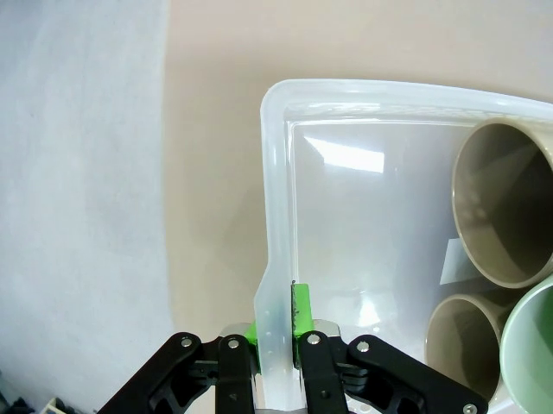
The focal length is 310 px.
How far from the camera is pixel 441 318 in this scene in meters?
0.173

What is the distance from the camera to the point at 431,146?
15.9 cm

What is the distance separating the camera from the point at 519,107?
0.112 meters

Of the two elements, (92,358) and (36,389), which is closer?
(92,358)

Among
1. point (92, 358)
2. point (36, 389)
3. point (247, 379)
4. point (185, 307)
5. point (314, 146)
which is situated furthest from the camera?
point (36, 389)

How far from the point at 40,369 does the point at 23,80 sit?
7.178 feet

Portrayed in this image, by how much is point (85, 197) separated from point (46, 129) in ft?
1.255

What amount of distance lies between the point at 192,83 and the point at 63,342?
84.04 inches

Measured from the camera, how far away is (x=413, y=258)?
178mm

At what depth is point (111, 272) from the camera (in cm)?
131.5

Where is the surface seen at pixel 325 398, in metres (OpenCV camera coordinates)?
(0.014, 0.052, 0.076)

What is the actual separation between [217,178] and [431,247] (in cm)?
15.2

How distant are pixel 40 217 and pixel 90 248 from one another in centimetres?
35.7

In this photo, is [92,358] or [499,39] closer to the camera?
[499,39]

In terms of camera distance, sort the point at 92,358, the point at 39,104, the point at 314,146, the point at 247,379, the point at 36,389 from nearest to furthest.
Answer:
the point at 247,379 → the point at 314,146 → the point at 39,104 → the point at 92,358 → the point at 36,389

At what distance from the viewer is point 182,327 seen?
0.887ft

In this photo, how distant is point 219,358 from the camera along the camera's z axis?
0.096 m

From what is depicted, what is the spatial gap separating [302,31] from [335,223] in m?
0.126

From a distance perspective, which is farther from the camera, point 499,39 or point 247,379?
point 499,39

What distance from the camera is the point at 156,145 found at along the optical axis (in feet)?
3.590

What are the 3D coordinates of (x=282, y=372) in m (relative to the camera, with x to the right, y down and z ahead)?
(0.002, 0.064, 0.113)

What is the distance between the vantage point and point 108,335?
147.3 cm

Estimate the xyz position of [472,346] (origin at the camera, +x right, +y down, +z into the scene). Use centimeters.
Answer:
(12.6, 8.7, 16.1)
